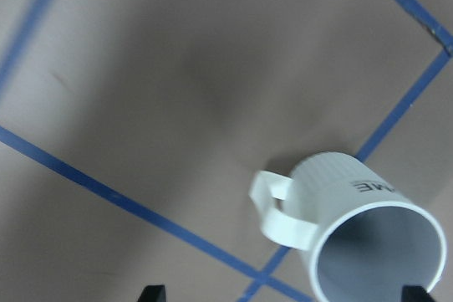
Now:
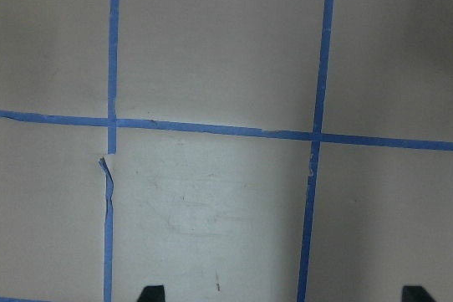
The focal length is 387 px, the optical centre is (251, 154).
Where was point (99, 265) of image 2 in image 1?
out of view
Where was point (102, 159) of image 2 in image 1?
out of view
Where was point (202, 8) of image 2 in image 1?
out of view
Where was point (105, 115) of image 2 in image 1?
out of view
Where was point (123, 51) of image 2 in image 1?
out of view
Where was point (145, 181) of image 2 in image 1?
out of view
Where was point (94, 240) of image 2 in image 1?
out of view
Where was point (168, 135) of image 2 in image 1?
out of view
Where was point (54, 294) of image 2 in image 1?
out of view
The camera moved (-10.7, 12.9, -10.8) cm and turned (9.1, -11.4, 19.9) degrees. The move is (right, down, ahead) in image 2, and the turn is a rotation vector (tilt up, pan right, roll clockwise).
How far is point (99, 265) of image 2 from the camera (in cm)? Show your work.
In image 1: out of view, so can't triangulate
Estimated depth ≈ 48.1 cm
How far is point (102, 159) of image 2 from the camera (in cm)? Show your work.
In image 1: out of view, so can't triangulate
Estimated depth ≈ 46.3 cm
